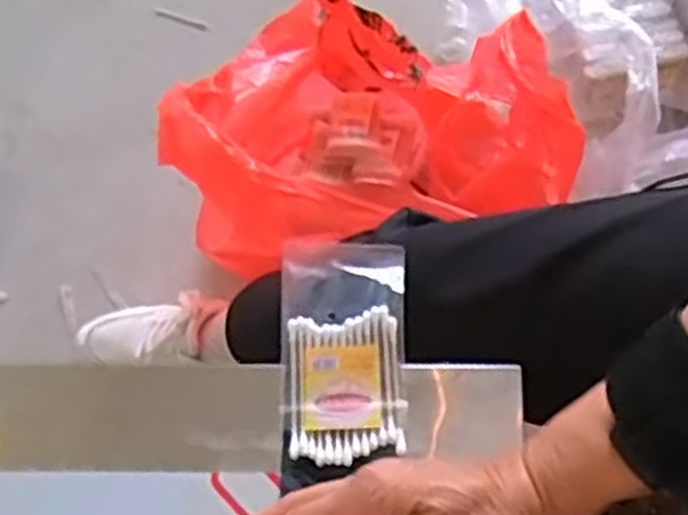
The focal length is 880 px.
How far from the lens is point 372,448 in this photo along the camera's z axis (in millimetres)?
447

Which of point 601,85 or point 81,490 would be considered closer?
point 81,490

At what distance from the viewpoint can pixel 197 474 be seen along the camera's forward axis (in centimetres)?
45.4

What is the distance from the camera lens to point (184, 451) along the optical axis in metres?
0.459

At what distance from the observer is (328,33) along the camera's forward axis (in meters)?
0.955

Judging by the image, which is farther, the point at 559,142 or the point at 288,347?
the point at 559,142

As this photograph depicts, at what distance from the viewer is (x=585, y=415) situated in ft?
1.176

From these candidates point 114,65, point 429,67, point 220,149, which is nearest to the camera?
point 220,149

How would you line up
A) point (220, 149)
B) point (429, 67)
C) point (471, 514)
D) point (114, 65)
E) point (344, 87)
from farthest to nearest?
point (114, 65)
point (344, 87)
point (429, 67)
point (220, 149)
point (471, 514)

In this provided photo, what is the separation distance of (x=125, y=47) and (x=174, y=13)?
2.99 inches

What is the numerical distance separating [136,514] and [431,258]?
0.678 feet

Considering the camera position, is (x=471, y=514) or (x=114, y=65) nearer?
(x=471, y=514)

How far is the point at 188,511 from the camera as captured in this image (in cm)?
44.7

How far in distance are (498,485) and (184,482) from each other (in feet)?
0.567

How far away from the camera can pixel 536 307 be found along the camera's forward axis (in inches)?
18.22

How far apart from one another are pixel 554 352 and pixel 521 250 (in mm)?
59

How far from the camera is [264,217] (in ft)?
2.538

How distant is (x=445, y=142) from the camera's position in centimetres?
80.2

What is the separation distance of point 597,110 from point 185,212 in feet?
1.529

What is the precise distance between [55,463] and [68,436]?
0.014 metres

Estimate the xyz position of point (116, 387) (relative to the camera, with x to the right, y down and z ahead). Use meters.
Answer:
(-0.121, 0.069, 0.474)

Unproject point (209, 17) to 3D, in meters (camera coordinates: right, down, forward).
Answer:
(-0.167, -0.301, 1.122)

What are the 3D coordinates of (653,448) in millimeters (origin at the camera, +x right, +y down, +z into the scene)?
(122, 75, 337)
